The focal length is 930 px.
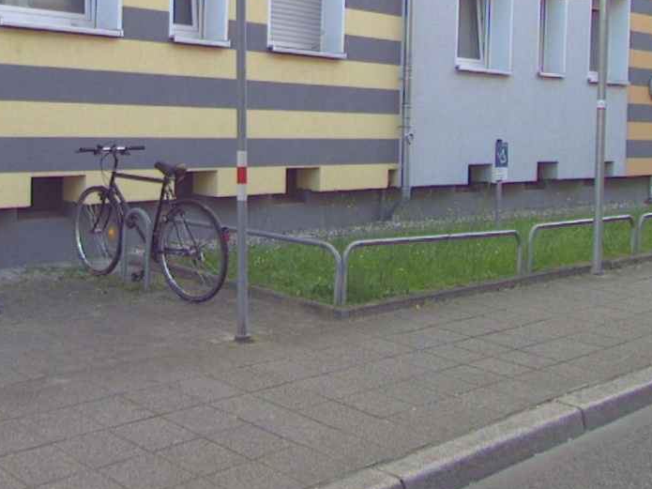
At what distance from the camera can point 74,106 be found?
24.6ft

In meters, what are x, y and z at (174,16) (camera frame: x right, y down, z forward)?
(-1.44, -2.09, 8.70)

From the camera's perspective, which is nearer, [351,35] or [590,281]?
[590,281]

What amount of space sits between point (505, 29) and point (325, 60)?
12.6 ft

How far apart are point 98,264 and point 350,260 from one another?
2.05 meters

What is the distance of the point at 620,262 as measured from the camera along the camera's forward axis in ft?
31.7

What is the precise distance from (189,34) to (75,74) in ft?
4.25

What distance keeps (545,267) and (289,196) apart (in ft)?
9.13

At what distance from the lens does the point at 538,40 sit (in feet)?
43.5

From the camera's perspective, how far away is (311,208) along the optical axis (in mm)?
10341

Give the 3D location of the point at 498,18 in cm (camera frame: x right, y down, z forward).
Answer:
(230, -296, 1303)

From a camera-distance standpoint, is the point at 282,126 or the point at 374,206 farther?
the point at 374,206

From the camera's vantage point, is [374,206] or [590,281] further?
[374,206]

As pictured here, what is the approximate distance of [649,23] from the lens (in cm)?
1573

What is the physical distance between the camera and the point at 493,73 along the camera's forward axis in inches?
496

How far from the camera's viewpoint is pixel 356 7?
10.4 meters

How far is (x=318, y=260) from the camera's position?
7596 millimetres

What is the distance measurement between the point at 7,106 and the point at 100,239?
4.51 ft

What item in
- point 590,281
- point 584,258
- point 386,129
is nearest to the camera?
point 590,281

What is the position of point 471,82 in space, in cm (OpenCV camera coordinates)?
(180, -199, 1221)

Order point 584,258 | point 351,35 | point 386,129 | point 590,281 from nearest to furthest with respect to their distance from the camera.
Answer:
point 590,281
point 584,258
point 351,35
point 386,129

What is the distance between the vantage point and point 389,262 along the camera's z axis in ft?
25.7

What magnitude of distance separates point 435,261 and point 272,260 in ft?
4.84
